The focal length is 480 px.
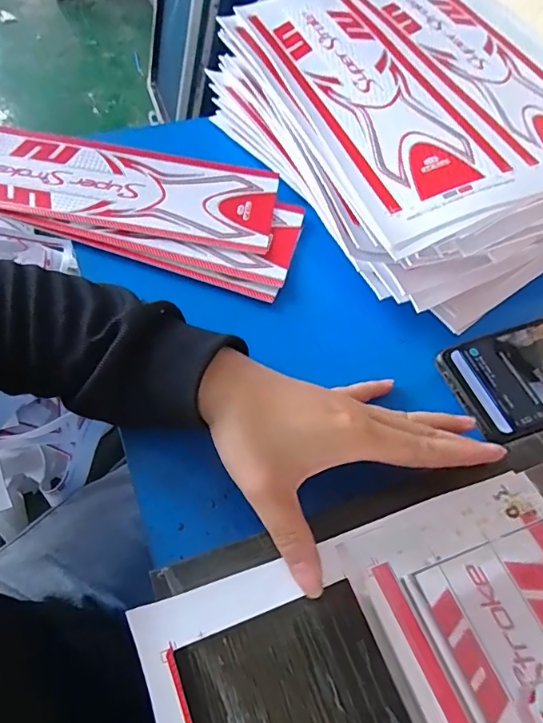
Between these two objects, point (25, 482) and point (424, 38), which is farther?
point (25, 482)

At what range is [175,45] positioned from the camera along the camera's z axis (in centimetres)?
215.3

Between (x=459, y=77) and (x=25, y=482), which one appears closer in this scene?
(x=459, y=77)

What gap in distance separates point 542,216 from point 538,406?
0.460 ft

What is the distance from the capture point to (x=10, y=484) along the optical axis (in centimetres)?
63.0

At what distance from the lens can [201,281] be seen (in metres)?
0.383

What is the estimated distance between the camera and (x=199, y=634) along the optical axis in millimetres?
241

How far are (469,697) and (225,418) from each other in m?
0.179

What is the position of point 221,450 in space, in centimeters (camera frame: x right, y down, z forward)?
(-2.9, 4.8, 26.1)

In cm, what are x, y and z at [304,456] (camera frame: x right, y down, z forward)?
(1.5, 5.1, 26.0)

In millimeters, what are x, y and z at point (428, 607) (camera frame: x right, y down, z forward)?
(79, 129, 261)

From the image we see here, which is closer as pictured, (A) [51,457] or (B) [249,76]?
(B) [249,76]

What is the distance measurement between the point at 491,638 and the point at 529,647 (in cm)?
1.9

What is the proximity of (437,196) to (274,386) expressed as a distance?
19.2cm

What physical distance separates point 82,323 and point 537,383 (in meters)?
0.319

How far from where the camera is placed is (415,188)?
1.203ft

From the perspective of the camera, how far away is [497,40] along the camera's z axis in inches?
19.04

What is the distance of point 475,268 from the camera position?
40.2 centimetres

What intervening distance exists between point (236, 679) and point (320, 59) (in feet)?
1.551

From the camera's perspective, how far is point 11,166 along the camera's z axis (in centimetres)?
41.2

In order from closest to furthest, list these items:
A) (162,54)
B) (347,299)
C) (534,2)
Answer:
(347,299)
(534,2)
(162,54)

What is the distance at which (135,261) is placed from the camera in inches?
15.10

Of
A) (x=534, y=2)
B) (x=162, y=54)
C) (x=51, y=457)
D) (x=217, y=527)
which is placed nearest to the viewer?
(x=217, y=527)
